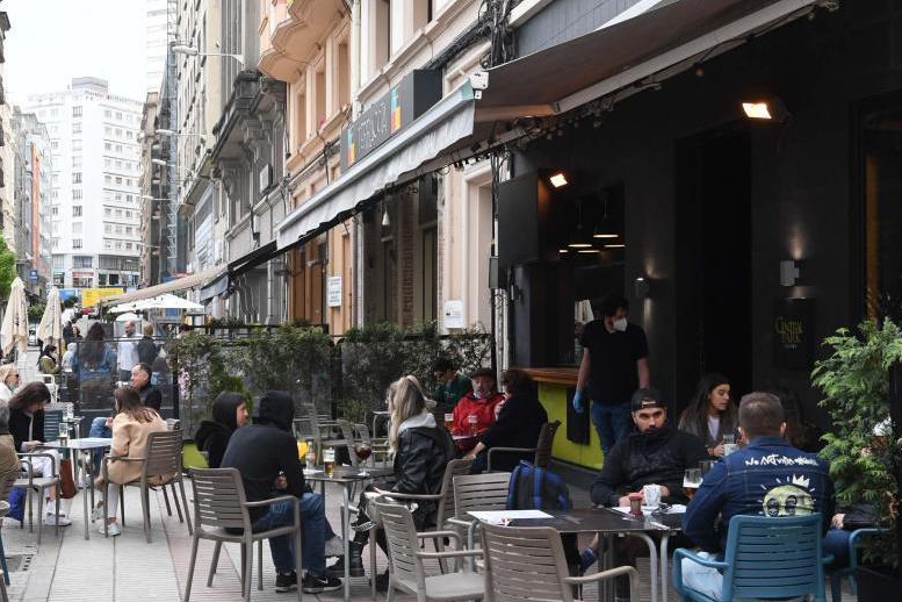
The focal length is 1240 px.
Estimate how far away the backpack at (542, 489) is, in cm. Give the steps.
Edge pixels: (506, 498), (571, 498)
Physical size: about 37.8 cm
Size in pixels = 571 - 506 = 65 px
Distance = focal length * physical size / size in pixels = 1240 * 37.8 / 65 = 721.1 cm
